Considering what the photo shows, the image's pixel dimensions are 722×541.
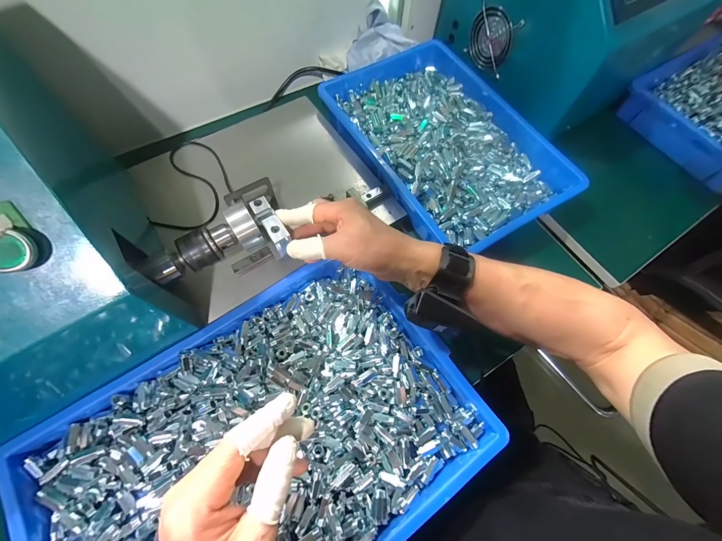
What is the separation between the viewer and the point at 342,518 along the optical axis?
1.020 feet

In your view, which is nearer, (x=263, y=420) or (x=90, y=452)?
(x=263, y=420)

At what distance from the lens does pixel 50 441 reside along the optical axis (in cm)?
31.9

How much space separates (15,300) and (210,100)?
44.1 cm

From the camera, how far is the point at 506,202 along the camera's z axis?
1.526ft

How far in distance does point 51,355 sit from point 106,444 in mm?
124

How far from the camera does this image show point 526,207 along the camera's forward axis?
457 mm

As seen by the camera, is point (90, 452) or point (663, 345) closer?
point (663, 345)

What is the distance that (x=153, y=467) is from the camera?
12.63 inches

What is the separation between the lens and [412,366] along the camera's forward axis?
357mm

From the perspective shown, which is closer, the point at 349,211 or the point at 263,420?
the point at 263,420

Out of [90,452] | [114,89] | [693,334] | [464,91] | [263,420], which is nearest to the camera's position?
[263,420]

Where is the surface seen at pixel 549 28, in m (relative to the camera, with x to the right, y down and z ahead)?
(0.267, -0.343, 0.438)

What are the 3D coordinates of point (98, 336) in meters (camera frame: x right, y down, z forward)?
(-0.310, 0.078, 0.366)

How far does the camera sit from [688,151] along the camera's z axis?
50.4 centimetres

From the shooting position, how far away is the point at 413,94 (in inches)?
20.29

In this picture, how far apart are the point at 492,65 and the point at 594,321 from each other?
44.8 centimetres

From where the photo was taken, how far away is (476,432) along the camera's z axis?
1.128 feet

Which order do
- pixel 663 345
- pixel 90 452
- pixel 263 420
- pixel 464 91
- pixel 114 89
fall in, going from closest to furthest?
1. pixel 263 420
2. pixel 663 345
3. pixel 90 452
4. pixel 114 89
5. pixel 464 91

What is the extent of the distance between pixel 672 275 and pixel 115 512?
37.19 inches

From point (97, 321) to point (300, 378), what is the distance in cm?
25.5

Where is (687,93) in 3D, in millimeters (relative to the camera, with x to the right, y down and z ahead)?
(588, -319, 559)

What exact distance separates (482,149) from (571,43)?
0.564ft
